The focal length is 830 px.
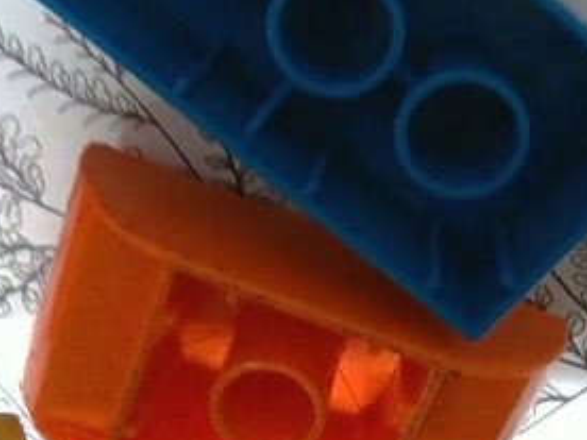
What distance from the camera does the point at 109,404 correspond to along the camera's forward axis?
101 millimetres

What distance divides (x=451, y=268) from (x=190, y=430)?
0.04 m

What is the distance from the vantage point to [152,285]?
93 mm

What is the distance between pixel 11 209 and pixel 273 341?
4.3 cm

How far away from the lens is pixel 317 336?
10.1 cm

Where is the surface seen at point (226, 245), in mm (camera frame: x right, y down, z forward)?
(-7, 3, 95)

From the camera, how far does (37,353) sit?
104 millimetres

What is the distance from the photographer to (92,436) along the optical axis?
10.3 cm

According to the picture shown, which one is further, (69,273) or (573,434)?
(573,434)

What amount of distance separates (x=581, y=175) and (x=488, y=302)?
0.02m

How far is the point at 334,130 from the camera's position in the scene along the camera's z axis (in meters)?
0.09

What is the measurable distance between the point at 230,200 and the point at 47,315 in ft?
0.08

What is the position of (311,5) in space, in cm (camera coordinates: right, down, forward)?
(0.2, -2.2, 8.2)

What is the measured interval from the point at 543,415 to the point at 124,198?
0.06 metres

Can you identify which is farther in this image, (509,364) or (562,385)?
(562,385)

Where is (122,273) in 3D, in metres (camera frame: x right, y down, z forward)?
(-0.018, 0.006, 0.093)

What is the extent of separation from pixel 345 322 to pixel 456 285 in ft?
0.04

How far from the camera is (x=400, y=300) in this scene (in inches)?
3.78

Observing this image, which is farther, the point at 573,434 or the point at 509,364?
the point at 573,434

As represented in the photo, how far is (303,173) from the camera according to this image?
8.5 centimetres

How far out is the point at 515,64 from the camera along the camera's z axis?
9.3cm
